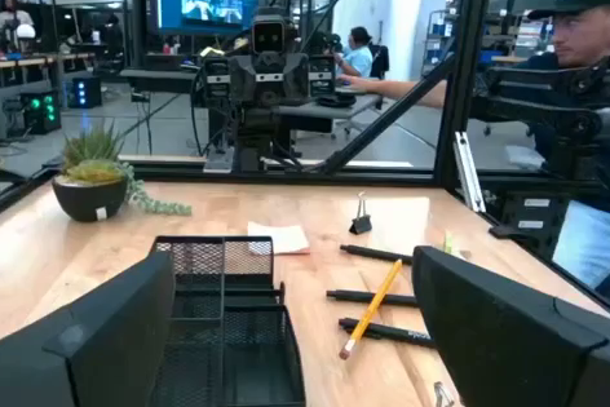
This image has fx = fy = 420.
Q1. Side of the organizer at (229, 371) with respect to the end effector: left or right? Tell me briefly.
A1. Left, that's it.

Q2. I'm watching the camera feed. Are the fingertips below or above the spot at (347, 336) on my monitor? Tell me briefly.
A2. The fingertips appear above the spot at (347, 336) in the image.

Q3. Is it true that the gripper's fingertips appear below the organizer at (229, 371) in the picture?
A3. No.

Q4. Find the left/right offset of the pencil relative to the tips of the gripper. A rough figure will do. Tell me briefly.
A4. About 3 inches to the right.

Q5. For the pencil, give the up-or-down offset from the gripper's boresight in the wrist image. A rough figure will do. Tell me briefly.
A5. Around 7 inches down, I think.

